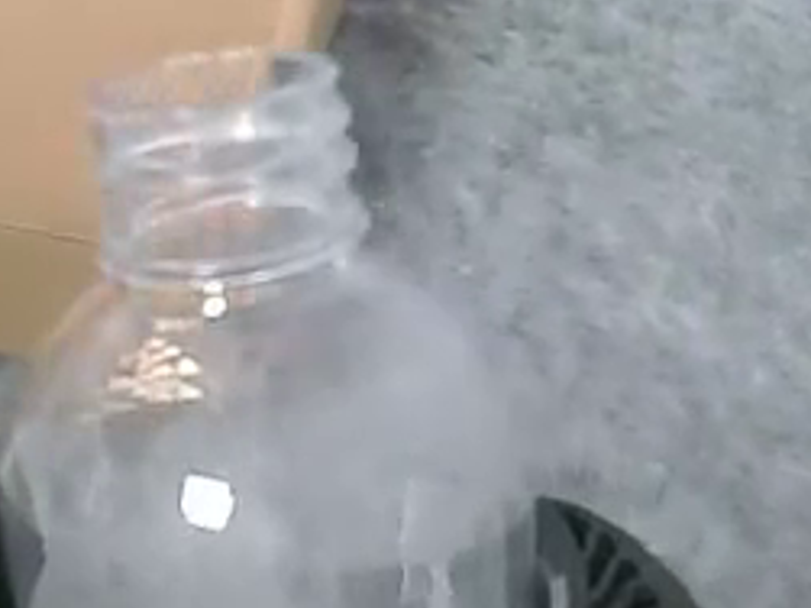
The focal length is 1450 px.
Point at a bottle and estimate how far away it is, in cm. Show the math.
Location: (260, 493)
Opposite edges: (19, 586), (524, 536)
Span in the image = sqrt((524 - 19)^2 + (586 - 536)^2) = 507 px
Real span ≈ 4.3 cm
Distance from the camera = focal length * real span / span in the image = 1450 * 4.3 / 507 = 12.3 cm
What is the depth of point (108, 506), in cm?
12.4
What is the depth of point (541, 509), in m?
0.126
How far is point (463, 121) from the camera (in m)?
0.268
